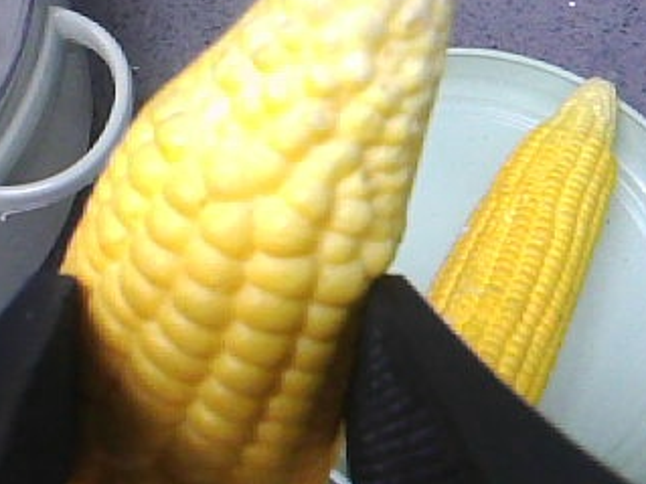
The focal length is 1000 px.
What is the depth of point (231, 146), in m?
0.103
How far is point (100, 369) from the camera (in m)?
0.110
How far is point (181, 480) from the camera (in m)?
0.111
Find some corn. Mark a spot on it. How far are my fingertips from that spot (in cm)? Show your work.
Where the fingertips would meet: pixel (220, 350), depth ≈ 12.0 cm
Corn: pixel (241, 221), depth ≈ 10.2 cm
Forward = object depth - fingertip depth = 10.2 - 12.0 = -1.8 cm
Right of the fingertips ≈ 0.2 cm
Down from the fingertips ≈ -1.8 cm
Distance = √(forward² + right² + down²) = √((-1.8)² + 0.2² + (-1.8)²) = 2.6 cm
